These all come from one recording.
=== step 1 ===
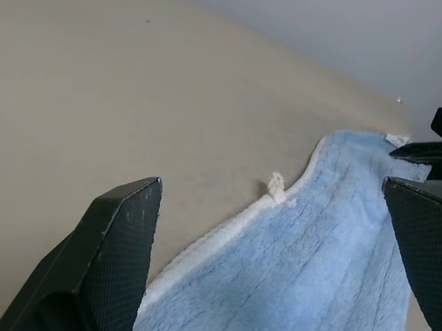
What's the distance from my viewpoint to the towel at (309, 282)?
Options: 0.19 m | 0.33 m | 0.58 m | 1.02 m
0.19 m
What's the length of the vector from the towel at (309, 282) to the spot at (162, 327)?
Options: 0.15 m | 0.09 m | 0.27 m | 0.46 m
0.09 m
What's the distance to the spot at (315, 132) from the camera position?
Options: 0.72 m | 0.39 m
0.39 m
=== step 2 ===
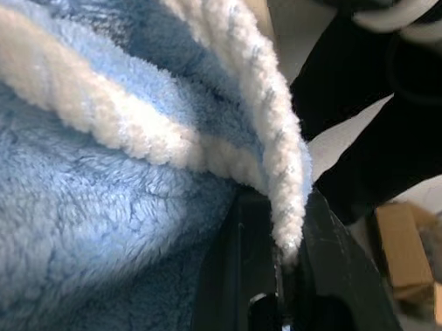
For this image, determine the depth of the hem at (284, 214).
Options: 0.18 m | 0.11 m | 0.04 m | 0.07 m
0.07 m
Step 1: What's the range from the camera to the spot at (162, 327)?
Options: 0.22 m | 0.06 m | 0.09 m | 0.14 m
0.14 m
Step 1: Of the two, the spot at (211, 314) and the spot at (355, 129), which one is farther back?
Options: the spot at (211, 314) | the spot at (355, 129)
the spot at (355, 129)
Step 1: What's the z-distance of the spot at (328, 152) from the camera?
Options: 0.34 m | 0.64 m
0.34 m
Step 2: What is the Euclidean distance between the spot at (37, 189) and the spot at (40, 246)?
0.01 m
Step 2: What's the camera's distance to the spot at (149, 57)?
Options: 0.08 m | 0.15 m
0.08 m
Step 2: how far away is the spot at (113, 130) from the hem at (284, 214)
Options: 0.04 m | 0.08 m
0.04 m
